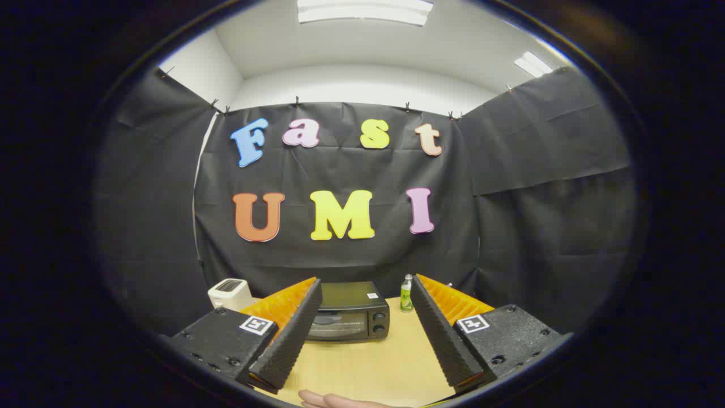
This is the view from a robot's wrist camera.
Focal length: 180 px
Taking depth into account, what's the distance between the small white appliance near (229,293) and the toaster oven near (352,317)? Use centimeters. 46.5
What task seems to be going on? Unclear; nothing is being gripped yet
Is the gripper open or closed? Open
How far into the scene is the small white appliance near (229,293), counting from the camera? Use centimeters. 44.2
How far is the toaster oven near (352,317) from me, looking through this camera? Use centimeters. 42.2
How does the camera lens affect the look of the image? The image has a wide fisheye view with curved distortion and dark edges around it.
